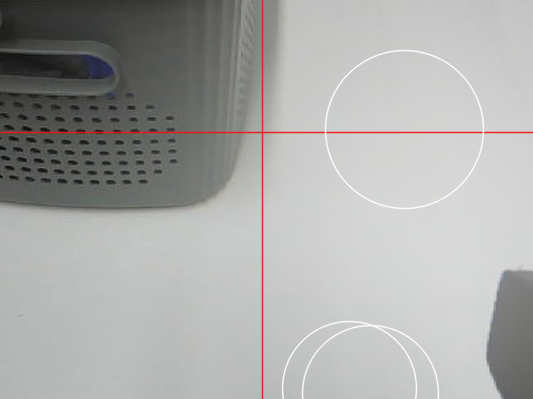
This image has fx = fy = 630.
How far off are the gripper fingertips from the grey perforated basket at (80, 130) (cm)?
26.4 cm
